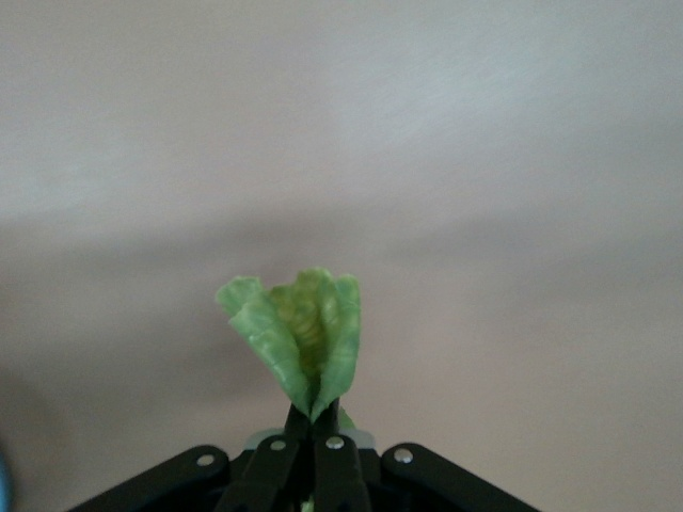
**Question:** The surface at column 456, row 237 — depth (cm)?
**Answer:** 32.5 cm

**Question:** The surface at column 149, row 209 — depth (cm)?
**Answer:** 31.6 cm

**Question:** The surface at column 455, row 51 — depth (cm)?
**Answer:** 29.8 cm

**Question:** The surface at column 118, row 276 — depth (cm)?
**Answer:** 33.1 cm

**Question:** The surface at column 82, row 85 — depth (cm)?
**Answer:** 29.7 cm

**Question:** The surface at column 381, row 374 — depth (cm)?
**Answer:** 34.2 cm

